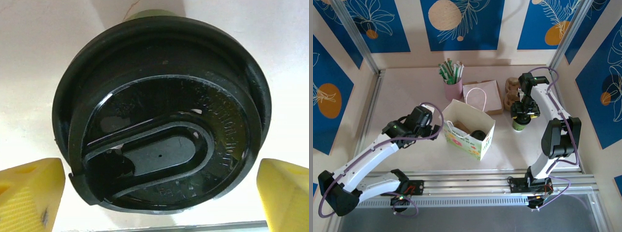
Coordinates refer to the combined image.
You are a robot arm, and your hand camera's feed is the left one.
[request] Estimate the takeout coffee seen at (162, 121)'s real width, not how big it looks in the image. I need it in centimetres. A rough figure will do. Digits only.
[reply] 8
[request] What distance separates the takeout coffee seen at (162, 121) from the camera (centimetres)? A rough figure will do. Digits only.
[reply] 8
